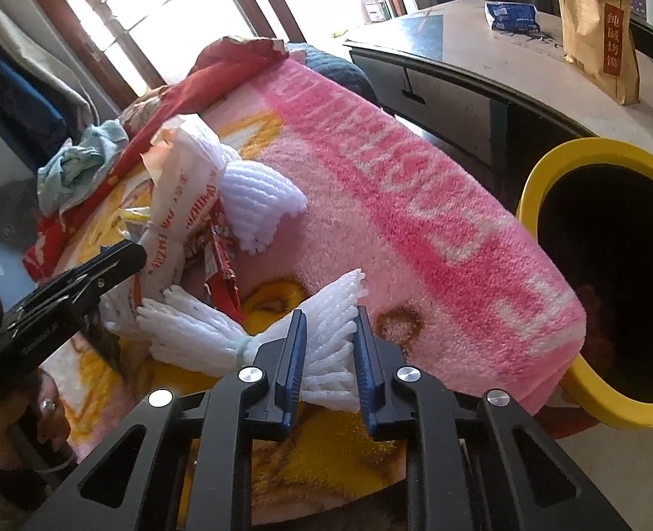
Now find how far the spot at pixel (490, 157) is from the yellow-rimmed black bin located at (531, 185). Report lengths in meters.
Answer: 0.514
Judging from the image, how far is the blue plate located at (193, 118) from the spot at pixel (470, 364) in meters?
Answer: blue plate not visible
